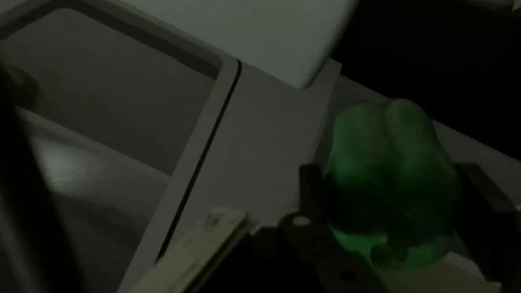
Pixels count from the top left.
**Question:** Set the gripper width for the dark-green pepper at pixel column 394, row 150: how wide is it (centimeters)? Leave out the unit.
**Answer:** 4.3

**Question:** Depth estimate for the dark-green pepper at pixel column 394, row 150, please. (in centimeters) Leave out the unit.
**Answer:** 15.9

